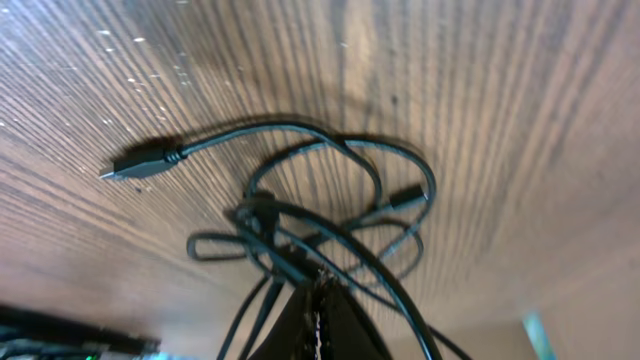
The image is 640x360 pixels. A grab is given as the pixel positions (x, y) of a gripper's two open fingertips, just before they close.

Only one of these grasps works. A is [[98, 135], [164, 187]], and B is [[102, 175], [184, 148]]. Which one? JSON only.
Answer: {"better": "A", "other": "slips"}

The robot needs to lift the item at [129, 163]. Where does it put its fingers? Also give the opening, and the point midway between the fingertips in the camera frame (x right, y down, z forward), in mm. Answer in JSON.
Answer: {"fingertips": [[130, 127], [188, 178]], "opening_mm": 43, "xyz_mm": [-80, -13, 164]}

